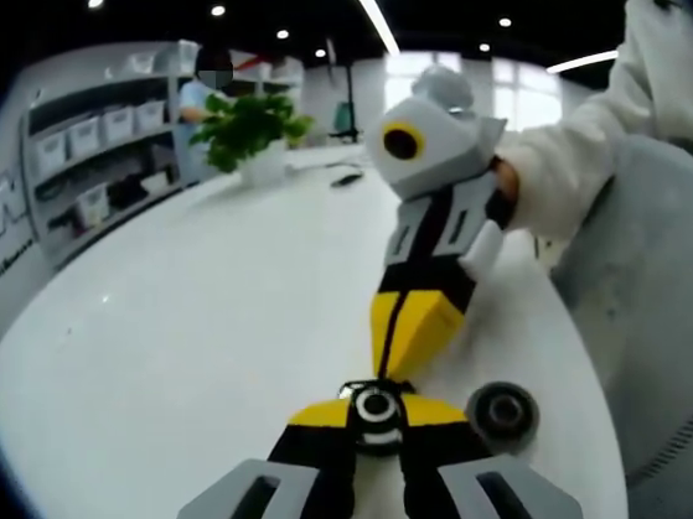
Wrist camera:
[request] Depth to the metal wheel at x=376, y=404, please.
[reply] 11.1 cm
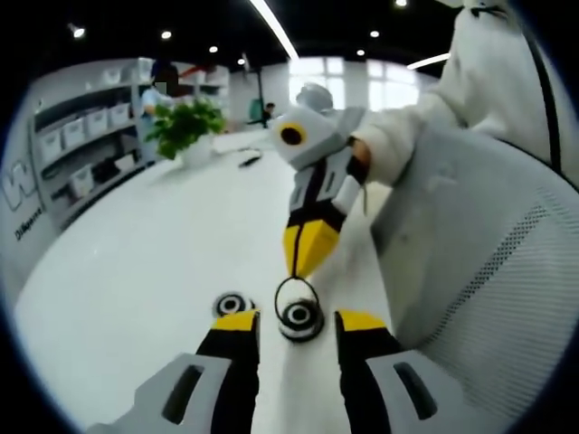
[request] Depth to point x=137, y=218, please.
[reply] 38.3 cm
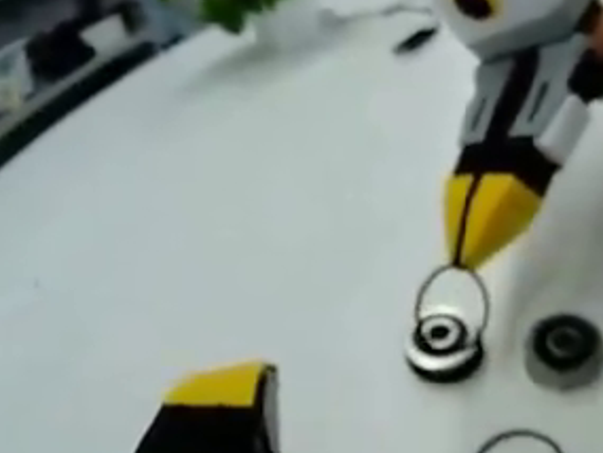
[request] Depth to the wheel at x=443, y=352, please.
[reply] 21.9 cm
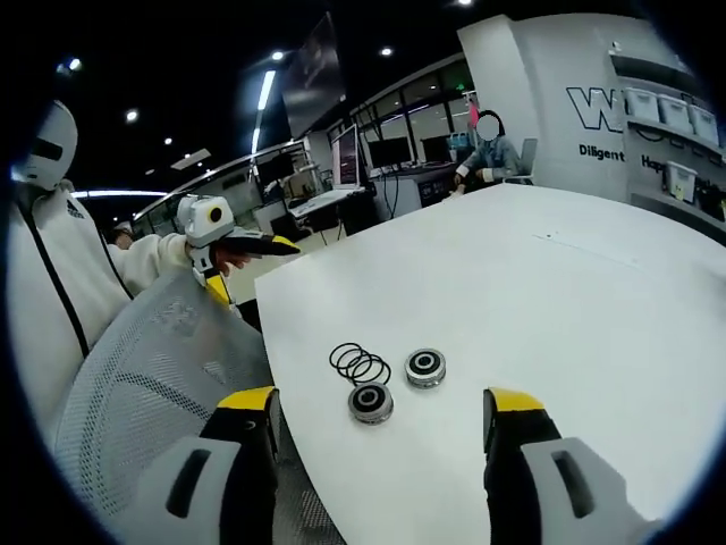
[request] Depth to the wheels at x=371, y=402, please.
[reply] 19.7 cm
